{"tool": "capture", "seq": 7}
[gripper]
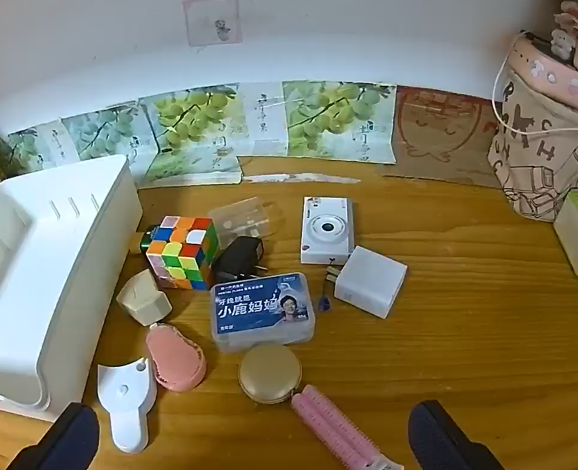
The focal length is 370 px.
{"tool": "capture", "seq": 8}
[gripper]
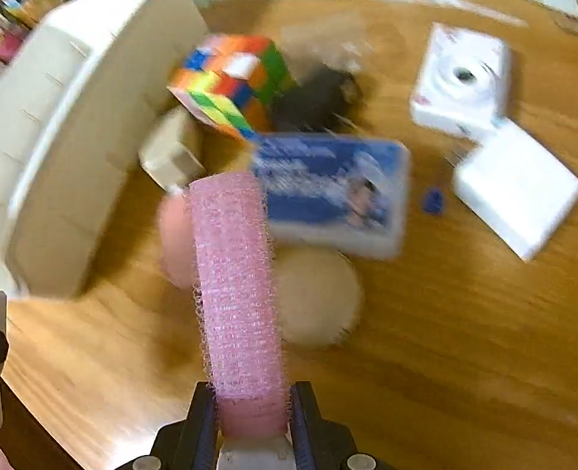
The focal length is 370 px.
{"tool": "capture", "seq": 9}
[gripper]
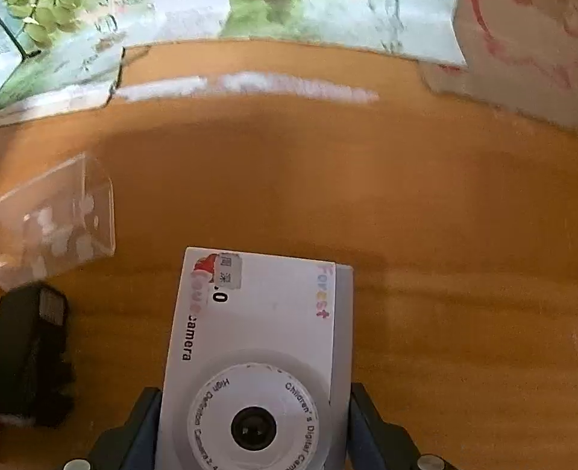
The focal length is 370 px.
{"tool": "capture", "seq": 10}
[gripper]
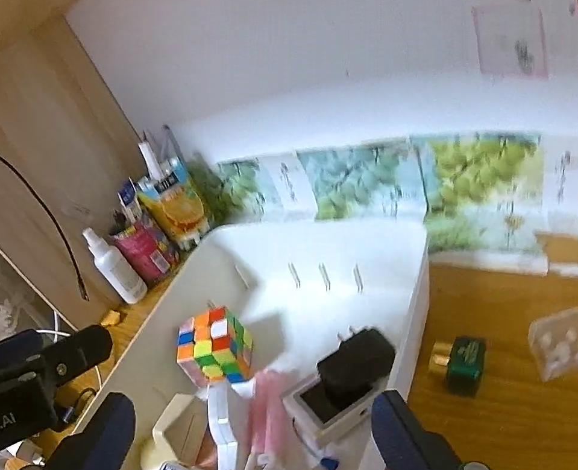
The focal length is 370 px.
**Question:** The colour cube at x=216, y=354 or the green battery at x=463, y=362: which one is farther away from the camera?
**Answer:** The colour cube.

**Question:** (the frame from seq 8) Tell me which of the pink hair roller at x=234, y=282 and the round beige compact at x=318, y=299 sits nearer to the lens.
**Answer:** The pink hair roller.

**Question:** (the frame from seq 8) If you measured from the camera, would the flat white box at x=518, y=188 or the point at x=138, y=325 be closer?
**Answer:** The flat white box at x=518, y=188.

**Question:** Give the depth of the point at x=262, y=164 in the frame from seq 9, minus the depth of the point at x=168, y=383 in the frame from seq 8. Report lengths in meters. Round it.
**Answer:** -0.05 metres.

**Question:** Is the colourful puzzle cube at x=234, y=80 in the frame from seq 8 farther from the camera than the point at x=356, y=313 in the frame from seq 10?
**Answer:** Nope.

